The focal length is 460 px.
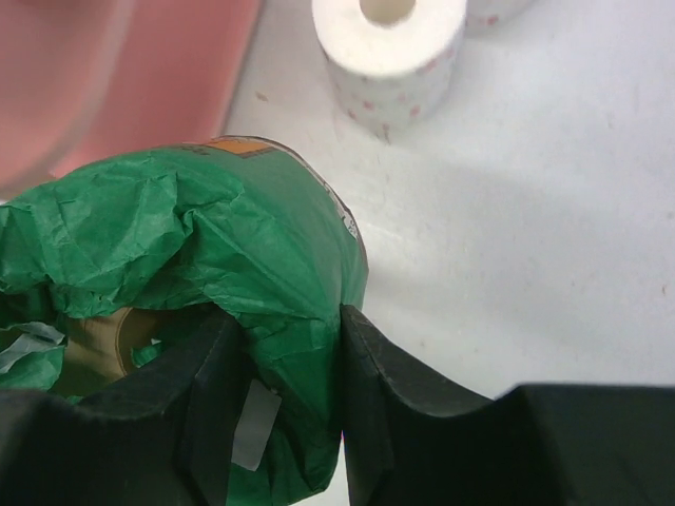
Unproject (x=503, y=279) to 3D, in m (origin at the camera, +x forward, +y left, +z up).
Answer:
(0.398, -0.139, -0.023)

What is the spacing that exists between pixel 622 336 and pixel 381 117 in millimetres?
263

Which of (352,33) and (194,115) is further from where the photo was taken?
(194,115)

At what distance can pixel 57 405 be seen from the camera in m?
0.035

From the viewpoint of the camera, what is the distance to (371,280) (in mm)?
411

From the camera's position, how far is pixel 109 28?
0.825ft

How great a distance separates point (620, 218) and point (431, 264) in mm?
154

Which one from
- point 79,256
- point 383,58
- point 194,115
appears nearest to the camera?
point 79,256

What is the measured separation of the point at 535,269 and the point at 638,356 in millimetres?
101

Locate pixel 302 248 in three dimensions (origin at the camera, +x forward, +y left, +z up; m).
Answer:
(0.113, 0.009, 0.001)

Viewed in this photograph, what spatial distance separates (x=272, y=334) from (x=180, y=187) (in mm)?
42

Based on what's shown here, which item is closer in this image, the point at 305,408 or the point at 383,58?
the point at 305,408

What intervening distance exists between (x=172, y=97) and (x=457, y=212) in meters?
0.283

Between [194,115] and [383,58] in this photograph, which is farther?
[194,115]

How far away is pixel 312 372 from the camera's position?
116 mm

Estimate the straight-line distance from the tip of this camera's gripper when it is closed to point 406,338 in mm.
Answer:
271

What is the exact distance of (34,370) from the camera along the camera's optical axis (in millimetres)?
104

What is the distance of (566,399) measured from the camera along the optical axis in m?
0.035

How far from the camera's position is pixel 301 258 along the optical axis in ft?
0.364

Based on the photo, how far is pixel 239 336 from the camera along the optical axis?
0.117 meters

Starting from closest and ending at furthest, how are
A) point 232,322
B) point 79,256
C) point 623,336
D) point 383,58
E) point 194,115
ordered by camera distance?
point 79,256, point 232,322, point 383,58, point 623,336, point 194,115

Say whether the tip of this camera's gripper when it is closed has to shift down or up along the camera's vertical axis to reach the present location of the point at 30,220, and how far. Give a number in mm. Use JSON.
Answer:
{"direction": "up", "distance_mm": 25}

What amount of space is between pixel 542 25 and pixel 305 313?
413 millimetres

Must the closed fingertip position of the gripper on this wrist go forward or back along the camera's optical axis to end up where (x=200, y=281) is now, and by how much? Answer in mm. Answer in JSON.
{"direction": "back", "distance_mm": 43}

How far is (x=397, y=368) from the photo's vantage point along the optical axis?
0.090 meters

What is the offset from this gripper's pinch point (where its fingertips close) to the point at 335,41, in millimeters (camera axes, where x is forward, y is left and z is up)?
(166, -15, 163)

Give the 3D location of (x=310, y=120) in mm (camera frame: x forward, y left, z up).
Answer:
(431, 26, 125)
